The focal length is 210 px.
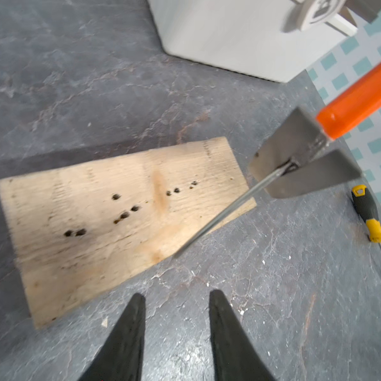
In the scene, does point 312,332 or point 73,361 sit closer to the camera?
point 73,361

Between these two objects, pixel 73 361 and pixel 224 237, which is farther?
pixel 224 237

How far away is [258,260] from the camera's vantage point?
10.24 inches

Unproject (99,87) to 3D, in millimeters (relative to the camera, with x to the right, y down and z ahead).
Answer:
(-95, -100, 213)

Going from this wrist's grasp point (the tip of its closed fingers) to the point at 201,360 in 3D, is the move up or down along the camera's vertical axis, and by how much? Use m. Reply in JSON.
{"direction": "down", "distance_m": 0.087}

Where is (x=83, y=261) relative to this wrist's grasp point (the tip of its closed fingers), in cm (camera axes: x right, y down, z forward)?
(-5.8, -0.8, 2.8)

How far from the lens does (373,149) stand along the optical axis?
0.574 metres

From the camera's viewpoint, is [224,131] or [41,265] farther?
[224,131]

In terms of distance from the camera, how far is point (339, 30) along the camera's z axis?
33.6cm

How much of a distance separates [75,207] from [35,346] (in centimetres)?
8.4

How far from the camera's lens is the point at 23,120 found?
0.164 meters

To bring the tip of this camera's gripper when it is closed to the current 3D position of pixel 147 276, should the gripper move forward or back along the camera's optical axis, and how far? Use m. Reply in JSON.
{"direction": "forward", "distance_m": 0.086}

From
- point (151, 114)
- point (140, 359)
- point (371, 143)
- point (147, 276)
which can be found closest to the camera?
point (140, 359)

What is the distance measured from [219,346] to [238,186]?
161mm

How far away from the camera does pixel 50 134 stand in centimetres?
17.2

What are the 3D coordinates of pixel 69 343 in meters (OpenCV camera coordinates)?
(-0.081, 0.095, 0.139)

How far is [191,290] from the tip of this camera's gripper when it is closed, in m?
0.111

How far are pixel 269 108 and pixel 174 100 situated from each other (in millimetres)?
213

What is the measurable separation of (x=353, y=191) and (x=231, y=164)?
372 mm

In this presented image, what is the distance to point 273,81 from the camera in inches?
17.67

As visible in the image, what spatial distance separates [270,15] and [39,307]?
1.135 feet

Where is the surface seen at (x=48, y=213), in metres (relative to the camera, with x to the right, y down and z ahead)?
(-0.084, 0.013, 0.121)

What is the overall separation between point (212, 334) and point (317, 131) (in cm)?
9.4

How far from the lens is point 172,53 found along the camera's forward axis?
0.926 feet

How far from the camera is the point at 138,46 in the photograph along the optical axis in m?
0.265

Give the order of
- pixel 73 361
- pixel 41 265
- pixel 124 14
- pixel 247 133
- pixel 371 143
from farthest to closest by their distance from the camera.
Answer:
pixel 371 143 > pixel 247 133 > pixel 124 14 > pixel 73 361 > pixel 41 265

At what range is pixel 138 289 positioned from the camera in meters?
0.175
